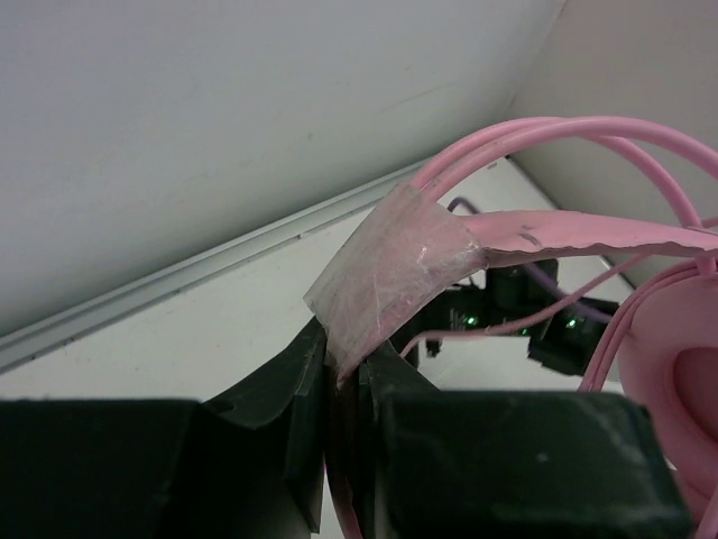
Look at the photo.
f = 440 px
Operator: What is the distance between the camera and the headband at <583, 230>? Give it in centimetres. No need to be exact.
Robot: about 11 cm
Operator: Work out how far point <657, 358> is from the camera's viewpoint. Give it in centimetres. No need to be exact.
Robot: about 17 cm
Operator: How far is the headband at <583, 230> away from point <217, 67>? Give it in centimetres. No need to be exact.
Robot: about 47 cm
